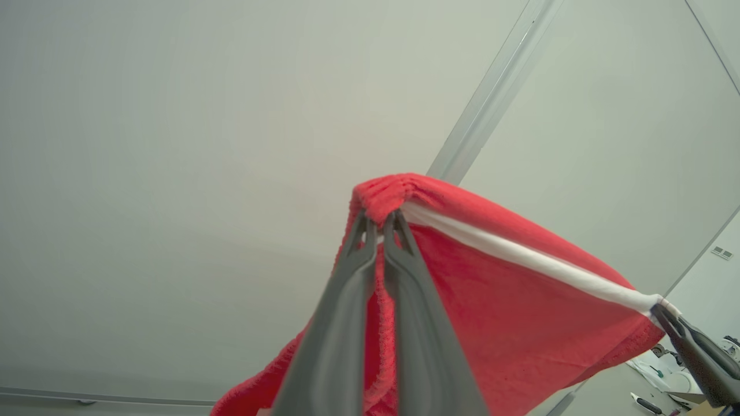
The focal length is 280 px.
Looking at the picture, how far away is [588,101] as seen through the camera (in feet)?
1.599

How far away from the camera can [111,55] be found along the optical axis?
1.008 ft

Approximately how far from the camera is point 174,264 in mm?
440

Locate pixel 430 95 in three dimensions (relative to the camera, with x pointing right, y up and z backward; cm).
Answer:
(9.1, 15.4, -41.8)

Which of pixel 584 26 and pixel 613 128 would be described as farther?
pixel 613 128

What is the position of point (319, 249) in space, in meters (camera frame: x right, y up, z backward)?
(-0.088, -0.090, -0.497)

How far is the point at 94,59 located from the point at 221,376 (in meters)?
0.582

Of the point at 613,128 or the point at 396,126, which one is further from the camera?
the point at 613,128

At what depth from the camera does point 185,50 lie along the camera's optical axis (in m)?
0.322

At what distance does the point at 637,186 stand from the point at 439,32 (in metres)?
0.577

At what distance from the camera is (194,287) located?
0.465 meters

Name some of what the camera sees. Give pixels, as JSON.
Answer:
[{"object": "red garment", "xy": [509, 312]}]

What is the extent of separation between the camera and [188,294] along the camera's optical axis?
46.7cm

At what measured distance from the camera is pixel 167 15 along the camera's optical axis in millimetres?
302

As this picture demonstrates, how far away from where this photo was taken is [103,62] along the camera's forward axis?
30.9cm

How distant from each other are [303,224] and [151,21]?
321mm

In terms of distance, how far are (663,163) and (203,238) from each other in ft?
3.047

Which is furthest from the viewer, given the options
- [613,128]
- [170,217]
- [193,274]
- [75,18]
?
[613,128]
